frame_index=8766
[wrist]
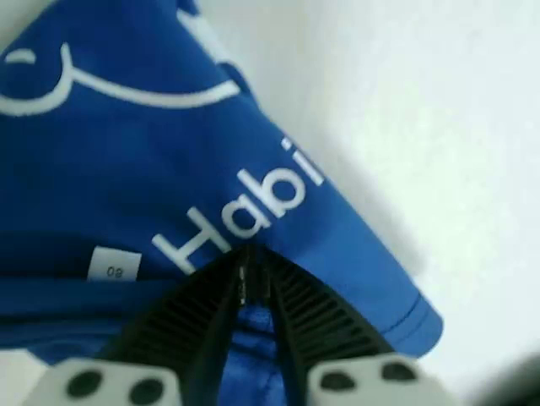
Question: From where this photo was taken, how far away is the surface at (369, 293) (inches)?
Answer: 5.5 inches

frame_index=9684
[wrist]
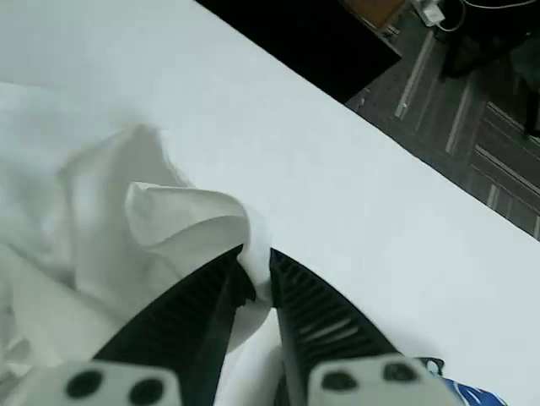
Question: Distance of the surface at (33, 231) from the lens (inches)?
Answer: 9.4 inches

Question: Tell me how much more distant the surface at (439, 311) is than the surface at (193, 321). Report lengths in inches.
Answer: 9.8 inches

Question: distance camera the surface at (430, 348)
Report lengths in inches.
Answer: 13.0 inches

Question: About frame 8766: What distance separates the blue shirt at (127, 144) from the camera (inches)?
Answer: 4.6 inches

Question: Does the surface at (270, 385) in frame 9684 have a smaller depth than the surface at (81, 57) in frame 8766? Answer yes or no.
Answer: no

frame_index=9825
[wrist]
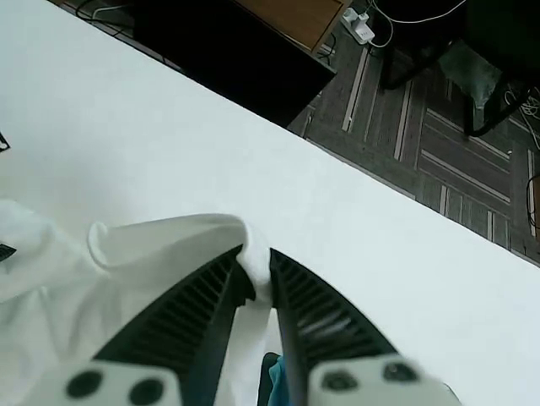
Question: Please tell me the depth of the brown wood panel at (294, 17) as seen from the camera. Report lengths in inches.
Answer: 42.6 inches

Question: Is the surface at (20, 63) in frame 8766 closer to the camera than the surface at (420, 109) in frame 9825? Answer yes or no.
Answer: yes

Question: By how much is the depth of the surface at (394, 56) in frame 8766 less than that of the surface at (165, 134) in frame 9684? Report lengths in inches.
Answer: 7.0 inches

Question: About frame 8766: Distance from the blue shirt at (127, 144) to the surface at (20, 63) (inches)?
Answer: 1.3 inches

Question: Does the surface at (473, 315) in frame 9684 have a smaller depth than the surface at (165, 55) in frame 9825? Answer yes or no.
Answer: yes

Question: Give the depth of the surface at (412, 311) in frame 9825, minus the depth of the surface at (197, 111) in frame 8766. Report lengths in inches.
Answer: 10.0 inches

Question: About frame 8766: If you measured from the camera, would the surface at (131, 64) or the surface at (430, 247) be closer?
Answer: the surface at (131, 64)

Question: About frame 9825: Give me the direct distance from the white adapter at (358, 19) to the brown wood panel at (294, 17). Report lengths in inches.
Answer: 28.5 inches

